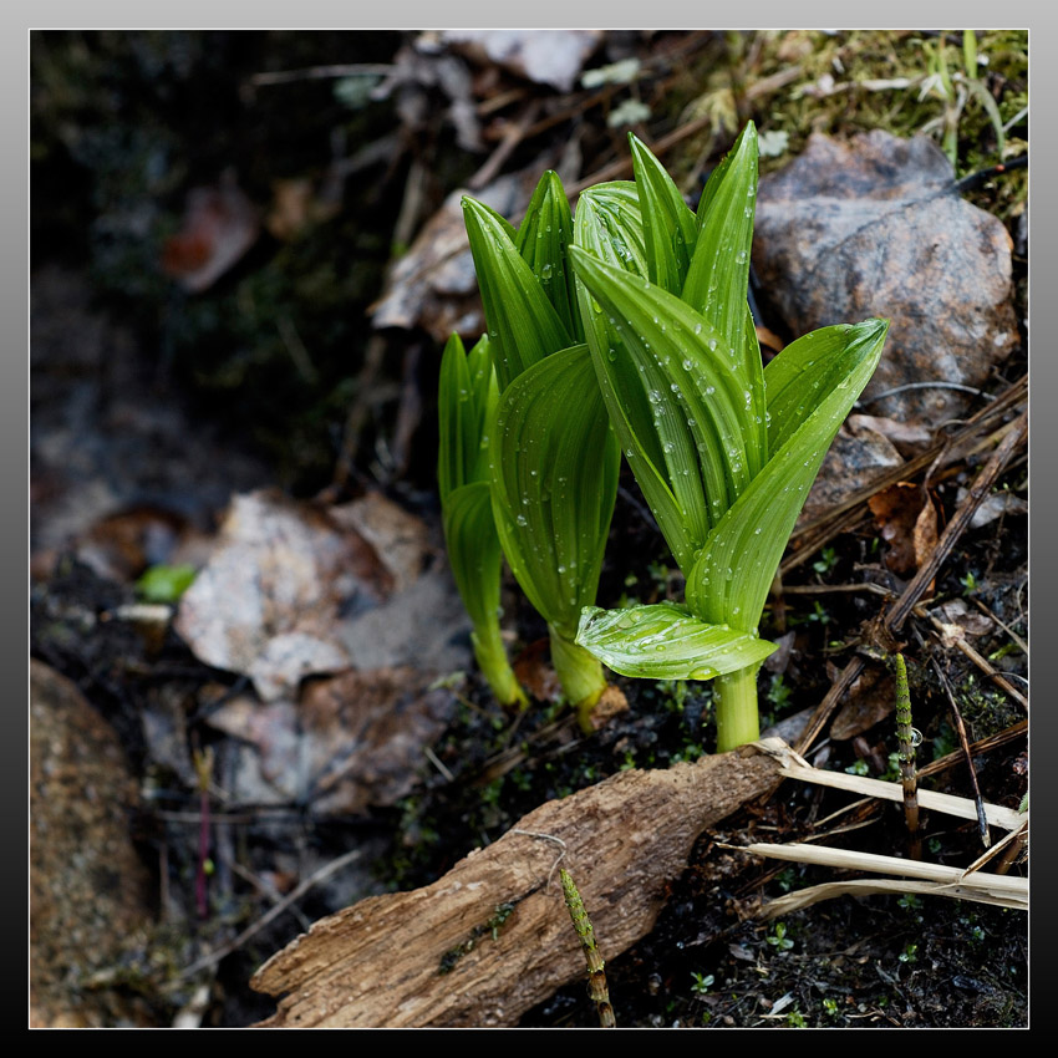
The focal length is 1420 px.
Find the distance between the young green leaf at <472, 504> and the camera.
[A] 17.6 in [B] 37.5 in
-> [A] 17.6 in
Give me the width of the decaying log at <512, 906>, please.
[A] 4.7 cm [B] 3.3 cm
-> [A] 4.7 cm
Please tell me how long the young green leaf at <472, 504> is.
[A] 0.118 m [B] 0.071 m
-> [A] 0.118 m
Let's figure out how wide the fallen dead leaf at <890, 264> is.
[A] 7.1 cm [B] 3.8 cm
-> [A] 7.1 cm
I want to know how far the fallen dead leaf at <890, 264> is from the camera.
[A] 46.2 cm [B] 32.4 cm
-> [A] 46.2 cm
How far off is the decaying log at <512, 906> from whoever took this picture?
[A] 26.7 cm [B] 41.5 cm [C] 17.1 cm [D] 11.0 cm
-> [B] 41.5 cm
